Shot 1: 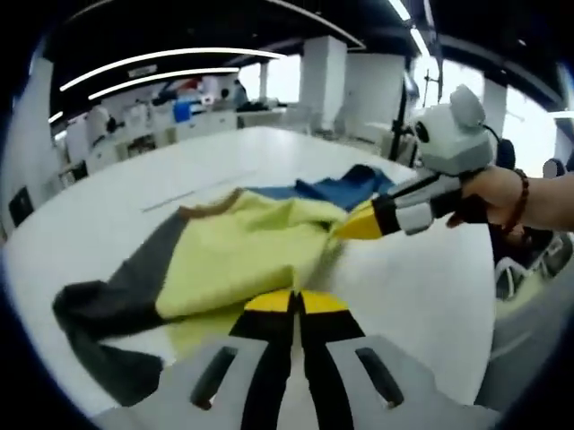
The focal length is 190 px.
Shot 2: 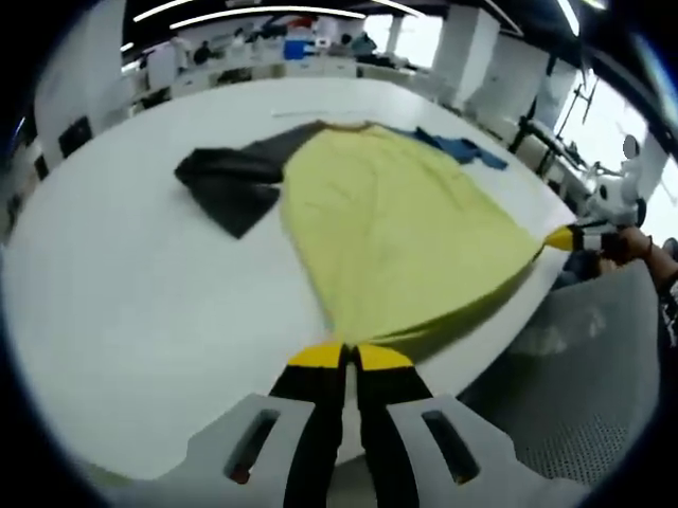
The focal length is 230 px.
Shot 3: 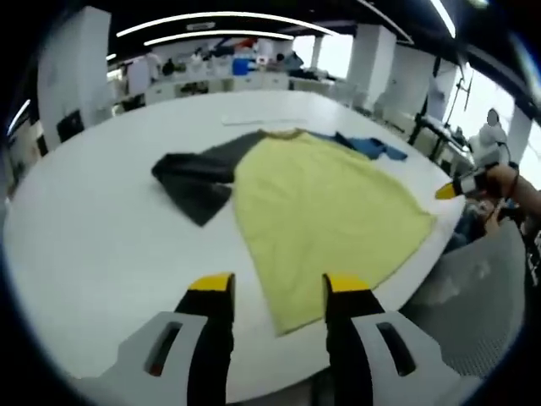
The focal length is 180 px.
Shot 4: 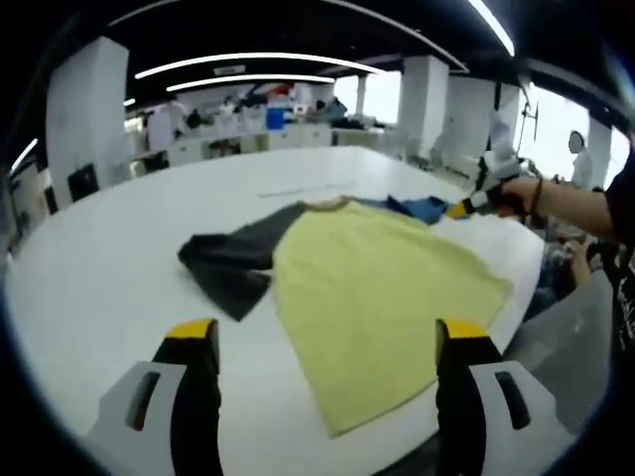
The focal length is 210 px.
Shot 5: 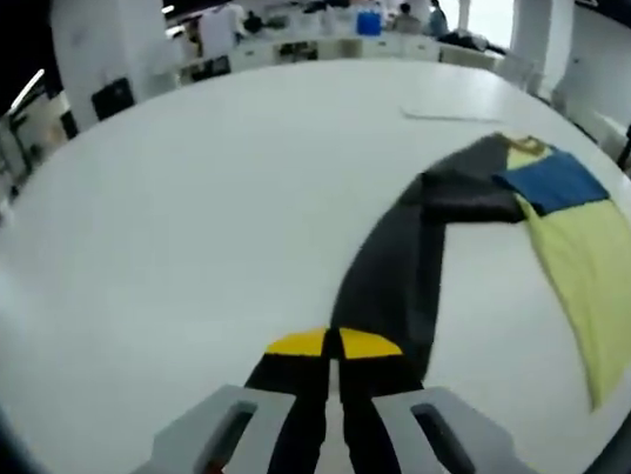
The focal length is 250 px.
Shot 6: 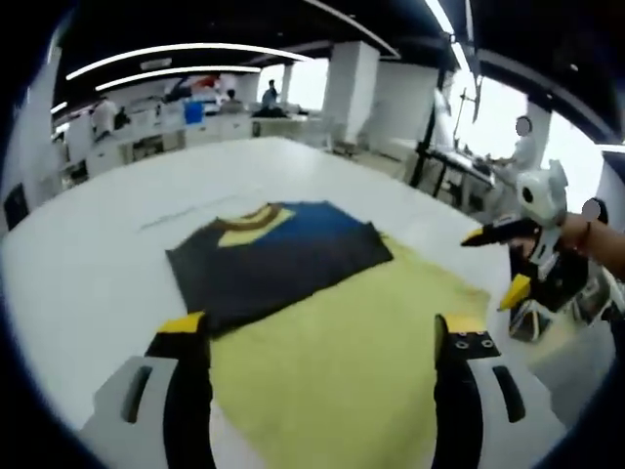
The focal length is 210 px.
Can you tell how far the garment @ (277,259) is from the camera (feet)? ~0.9ft
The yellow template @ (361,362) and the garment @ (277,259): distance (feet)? ~0.5ft
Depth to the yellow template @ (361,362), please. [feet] ~0.6ft
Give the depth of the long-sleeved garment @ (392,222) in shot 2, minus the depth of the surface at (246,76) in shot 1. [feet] -15.5ft
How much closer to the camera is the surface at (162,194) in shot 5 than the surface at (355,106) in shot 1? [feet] 12.1ft
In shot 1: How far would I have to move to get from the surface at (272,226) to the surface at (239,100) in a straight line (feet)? ~14.8ft
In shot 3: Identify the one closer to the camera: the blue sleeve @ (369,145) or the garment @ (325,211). The garment
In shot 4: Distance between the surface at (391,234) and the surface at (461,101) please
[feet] ~16.4ft
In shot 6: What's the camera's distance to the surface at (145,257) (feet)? ~0.7ft
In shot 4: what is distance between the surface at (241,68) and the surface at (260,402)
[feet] ~22.0ft
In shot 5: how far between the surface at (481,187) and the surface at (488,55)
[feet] ~9.0ft
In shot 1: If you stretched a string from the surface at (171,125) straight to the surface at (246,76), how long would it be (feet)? ~15.6ft
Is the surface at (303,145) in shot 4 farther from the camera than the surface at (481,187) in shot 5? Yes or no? Yes
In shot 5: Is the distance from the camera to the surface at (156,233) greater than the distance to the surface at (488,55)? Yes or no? No
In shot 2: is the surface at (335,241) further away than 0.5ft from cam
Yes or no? Yes
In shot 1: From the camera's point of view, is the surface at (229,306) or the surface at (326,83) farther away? The surface at (326,83)
